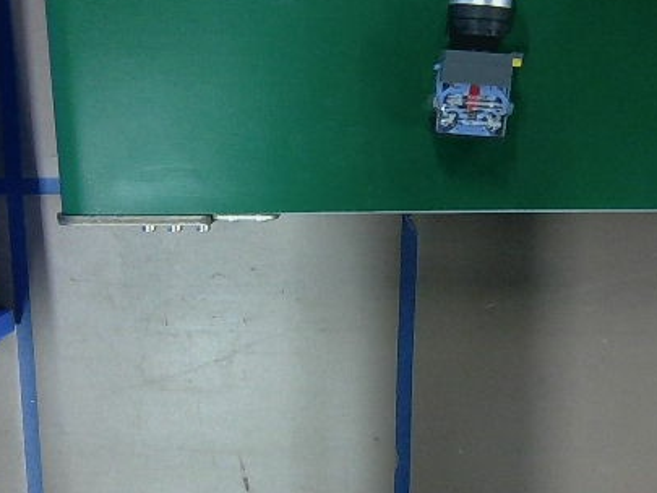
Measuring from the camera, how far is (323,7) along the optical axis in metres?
0.377

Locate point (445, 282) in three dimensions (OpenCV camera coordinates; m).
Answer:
(0.073, 0.023, 0.468)

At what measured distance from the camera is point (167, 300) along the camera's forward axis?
0.474 metres

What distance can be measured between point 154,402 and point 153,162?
0.175 meters

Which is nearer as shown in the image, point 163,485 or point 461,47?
point 461,47

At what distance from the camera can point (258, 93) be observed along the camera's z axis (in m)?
0.385

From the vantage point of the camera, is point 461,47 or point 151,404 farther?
point 151,404

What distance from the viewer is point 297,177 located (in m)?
0.392

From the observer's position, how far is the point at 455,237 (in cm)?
46.2

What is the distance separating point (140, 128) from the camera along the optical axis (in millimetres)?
389

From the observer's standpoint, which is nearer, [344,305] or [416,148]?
[416,148]

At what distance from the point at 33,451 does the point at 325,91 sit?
309mm

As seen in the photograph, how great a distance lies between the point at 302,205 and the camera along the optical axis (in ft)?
1.293

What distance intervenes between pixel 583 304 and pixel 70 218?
307 mm

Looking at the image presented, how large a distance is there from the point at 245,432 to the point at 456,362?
0.144 m

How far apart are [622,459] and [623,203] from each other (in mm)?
193

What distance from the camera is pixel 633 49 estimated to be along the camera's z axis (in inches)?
14.82

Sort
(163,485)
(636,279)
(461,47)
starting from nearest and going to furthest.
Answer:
(461,47) → (636,279) → (163,485)

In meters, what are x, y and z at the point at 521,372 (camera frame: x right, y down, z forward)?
(0.124, 0.081, 0.477)

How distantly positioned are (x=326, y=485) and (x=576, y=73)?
300 millimetres

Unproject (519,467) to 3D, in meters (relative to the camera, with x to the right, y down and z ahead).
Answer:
(0.126, 0.146, 0.489)

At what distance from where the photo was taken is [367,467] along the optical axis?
0.491 m

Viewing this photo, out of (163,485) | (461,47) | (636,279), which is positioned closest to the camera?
(461,47)
